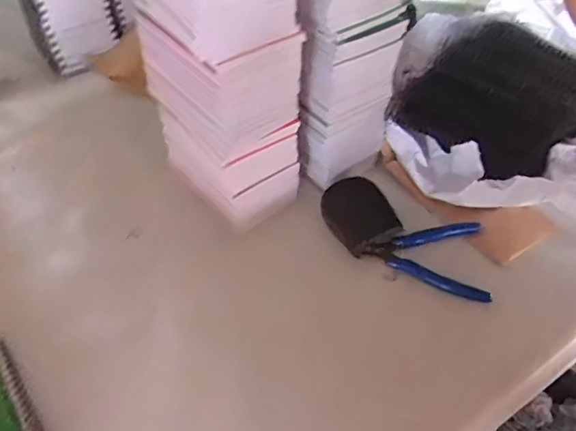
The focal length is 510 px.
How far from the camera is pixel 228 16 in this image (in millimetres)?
354

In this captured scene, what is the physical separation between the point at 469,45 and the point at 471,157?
0.129m

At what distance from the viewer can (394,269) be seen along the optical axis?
479mm

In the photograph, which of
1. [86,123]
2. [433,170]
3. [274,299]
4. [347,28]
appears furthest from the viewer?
[86,123]

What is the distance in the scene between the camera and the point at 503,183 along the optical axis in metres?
0.488

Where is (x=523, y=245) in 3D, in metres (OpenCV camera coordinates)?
(0.227, 0.029, 0.493)

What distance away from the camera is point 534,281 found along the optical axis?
476mm

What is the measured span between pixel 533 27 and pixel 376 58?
23.8cm

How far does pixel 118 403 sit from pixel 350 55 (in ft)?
1.151

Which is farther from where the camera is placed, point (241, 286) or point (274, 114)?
point (241, 286)

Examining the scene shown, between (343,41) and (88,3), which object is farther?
(88,3)

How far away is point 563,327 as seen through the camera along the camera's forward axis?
452 millimetres

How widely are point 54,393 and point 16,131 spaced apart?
0.340m

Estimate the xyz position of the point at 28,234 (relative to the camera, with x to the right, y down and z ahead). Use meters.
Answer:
(-0.271, 0.020, 0.533)

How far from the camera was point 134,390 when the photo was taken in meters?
0.427

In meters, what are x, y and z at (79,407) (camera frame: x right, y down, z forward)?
(-0.169, 0.155, 0.413)

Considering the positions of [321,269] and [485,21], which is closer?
[321,269]

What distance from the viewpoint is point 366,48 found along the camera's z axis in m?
0.444

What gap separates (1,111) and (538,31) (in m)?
0.649

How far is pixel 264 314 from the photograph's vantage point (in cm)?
47.8

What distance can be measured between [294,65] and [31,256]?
32.8cm

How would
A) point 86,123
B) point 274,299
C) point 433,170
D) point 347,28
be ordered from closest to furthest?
point 347,28 → point 274,299 → point 433,170 → point 86,123

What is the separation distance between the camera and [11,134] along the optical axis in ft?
2.001
